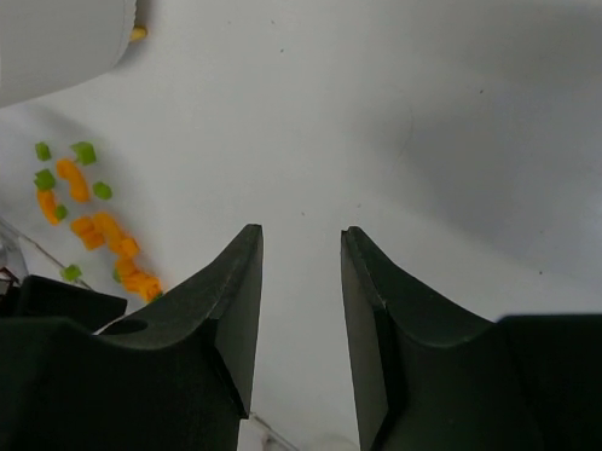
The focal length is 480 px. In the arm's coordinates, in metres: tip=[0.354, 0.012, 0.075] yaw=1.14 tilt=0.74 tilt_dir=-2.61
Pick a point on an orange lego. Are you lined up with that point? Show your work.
Orange lego: pixel (68, 169)
Spot straight below the gripper: (422, 142)
Offset right in the image ≈ -0.330 m
Offset up in the image ≈ -0.108 m
Image right, in the arm's axes = (cos(yaw), sin(yaw)) = (cos(1.14), sin(1.14)) = (0.418, 0.909)
Image up, in the arm's axes = (-sin(yaw), cos(yaw)) = (-0.909, 0.418)
Move = offset right * image right + offset up * image up = -0.330 * (0.418, 0.909) + (-0.108) * (-0.909, 0.418) = (-0.040, -0.345) m
New position = tip + move = (0.354, 0.012) + (-0.040, -0.345) = (0.314, -0.333) m
Length of the move = sqrt((-0.040)^2 + (-0.345)^2) = 0.347 m
Lined up (within 0.02 m)? 0.347 >= 0.02, so no
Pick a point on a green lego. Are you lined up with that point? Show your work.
Green lego: pixel (85, 149)
Spot straight below the gripper: (422, 142)
Offset right in the image ≈ -0.289 m
Offset up in the image ≈ -0.076 m
Image right, in the arm's axes = (cos(yaw), sin(yaw)) = (cos(1.14), sin(1.14)) = (0.418, 0.909)
Image up, in the arm's axes = (-sin(yaw), cos(yaw)) = (-0.909, 0.418)
Move = offset right * image right + offset up * image up = -0.289 * (0.418, 0.909) + (-0.076) * (-0.909, 0.418) = (-0.052, -0.294) m
New position = tip + move = (0.354, 0.012) + (-0.052, -0.294) = (0.302, -0.282) m
Length of the move = sqrt((-0.052)^2 + (-0.294)^2) = 0.299 m
Lined up (within 0.02 m)? 0.299 >= 0.02, so no
